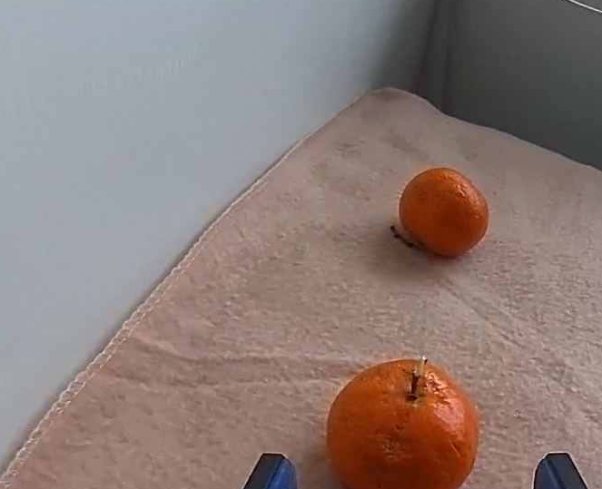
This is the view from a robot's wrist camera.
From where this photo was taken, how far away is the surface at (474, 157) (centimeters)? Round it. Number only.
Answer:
29
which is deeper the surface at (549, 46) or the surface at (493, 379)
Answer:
surface at (549, 46)
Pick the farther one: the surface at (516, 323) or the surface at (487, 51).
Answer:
surface at (487, 51)
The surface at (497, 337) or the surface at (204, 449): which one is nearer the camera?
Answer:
surface at (204, 449)
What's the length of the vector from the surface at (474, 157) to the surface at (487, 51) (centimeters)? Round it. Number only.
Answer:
19
